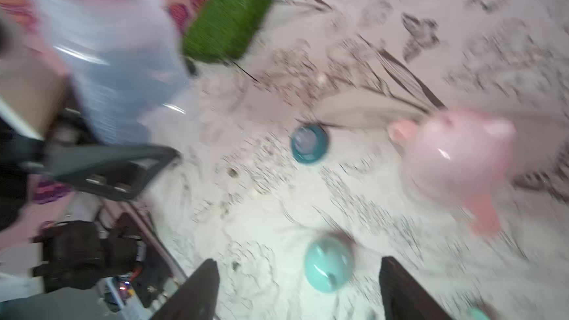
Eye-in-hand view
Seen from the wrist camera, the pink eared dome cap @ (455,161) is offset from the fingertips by 4 inches right.
